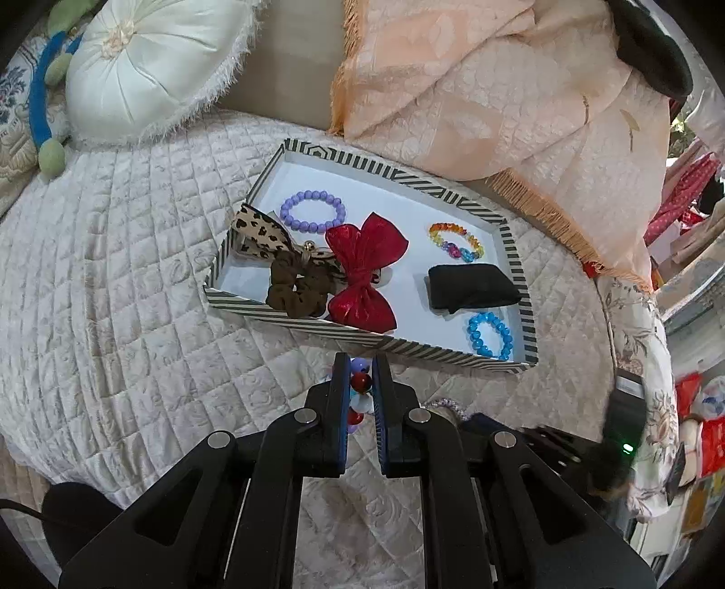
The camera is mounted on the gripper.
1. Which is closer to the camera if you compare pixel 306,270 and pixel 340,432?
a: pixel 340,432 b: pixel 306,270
a: pixel 340,432
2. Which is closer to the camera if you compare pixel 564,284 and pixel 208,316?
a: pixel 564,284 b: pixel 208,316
b: pixel 208,316
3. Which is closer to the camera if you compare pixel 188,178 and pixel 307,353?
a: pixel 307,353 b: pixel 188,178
a: pixel 307,353
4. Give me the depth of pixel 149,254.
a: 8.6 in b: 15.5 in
a: 8.6 in
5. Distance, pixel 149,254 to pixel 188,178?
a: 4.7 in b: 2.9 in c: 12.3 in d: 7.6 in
a: 4.7 in
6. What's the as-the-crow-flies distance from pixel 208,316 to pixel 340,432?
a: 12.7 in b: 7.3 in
b: 7.3 in
